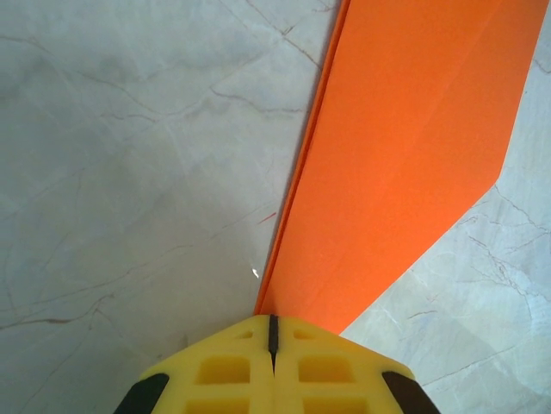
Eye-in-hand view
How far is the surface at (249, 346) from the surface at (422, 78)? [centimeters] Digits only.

9.0

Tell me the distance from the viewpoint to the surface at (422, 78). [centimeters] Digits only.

10.2

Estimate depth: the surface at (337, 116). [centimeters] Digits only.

8.8

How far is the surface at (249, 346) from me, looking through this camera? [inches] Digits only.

2.9

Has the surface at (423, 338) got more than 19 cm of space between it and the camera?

no

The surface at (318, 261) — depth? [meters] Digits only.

0.096

